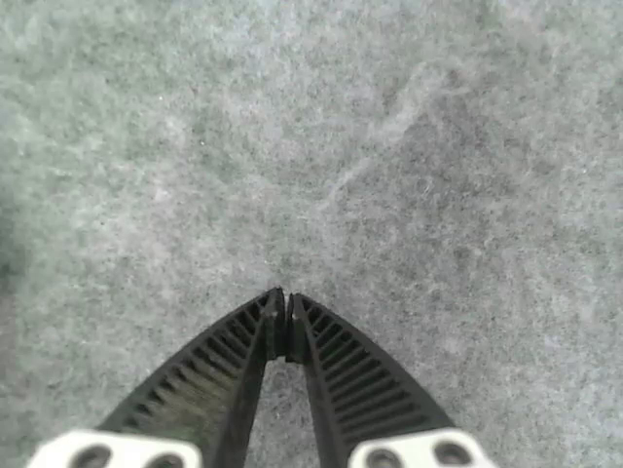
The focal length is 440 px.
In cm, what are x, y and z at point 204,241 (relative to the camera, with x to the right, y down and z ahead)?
(-3.1, 0.4, 13.7)

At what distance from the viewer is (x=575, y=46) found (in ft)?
0.52

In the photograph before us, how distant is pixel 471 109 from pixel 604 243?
2.61 inches

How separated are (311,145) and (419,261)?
0.05 m

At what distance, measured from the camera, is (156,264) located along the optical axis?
134mm

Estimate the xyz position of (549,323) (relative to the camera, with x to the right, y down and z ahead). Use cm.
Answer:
(8.2, 3.2, 15.0)

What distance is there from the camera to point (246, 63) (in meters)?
0.14

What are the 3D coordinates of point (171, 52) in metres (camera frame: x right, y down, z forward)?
(-0.042, -0.056, 0.139)

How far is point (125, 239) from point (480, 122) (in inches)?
4.80

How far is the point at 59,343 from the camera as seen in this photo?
129 millimetres

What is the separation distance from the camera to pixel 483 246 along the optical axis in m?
0.15

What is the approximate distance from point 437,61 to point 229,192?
0.08m

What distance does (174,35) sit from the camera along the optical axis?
0.457ft

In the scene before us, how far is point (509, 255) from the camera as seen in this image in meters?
0.15

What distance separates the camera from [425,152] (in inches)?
5.83

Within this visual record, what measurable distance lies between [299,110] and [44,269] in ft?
0.30

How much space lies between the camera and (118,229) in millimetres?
133

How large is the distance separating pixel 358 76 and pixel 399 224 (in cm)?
5.1
